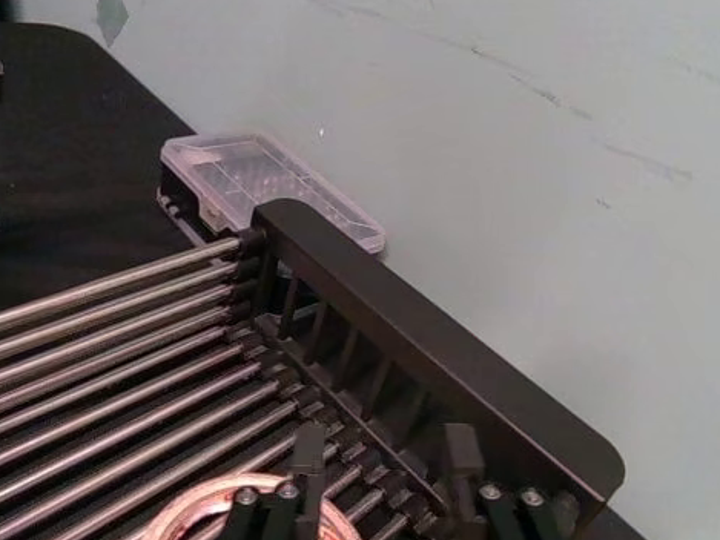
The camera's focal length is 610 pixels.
Given the spot at pixel (565,26) and the spot at pixel (11,154), the farther one from the lens is the spot at pixel (11,154).
In camera coordinates, the spot at pixel (424,275) has a depth of 40.9 centimetres.
The direct distance between the spot at pixel (143,359) and the spot at pixel (565,26) works out to 27.5 centimetres.
From where the picture was taken, the spot at pixel (659,358) is about 30.4 centimetres away.
From the lens, the spot at pixel (143,359) is about 32.0 centimetres away.
From the viewpoint of this photo, the spot at pixel (401,470) is 30.3 centimetres away.
